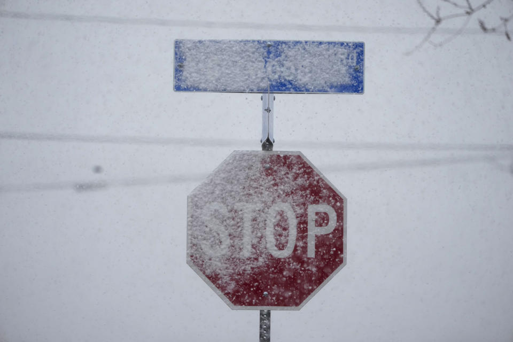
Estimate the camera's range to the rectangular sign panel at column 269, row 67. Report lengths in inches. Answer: around 94.5 in
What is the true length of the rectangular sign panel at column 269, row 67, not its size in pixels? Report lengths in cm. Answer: around 91.0 cm
